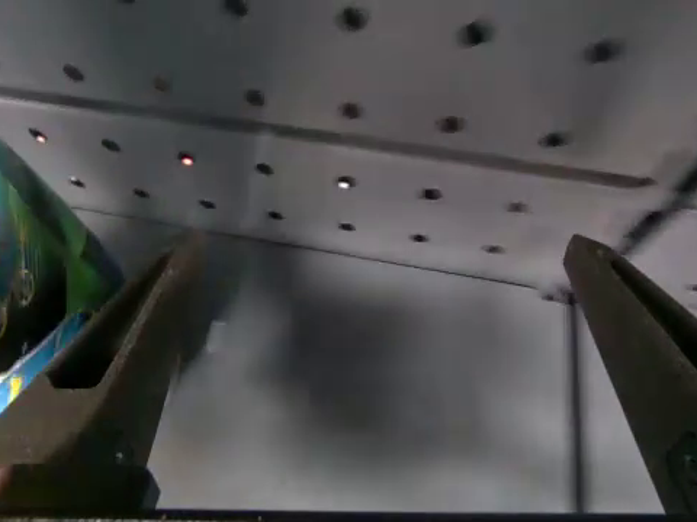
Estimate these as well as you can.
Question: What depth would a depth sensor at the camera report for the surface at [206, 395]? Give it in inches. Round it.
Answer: 7 inches

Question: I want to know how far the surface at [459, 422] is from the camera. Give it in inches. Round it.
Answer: 7 inches

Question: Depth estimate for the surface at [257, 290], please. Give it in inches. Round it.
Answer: 8 inches

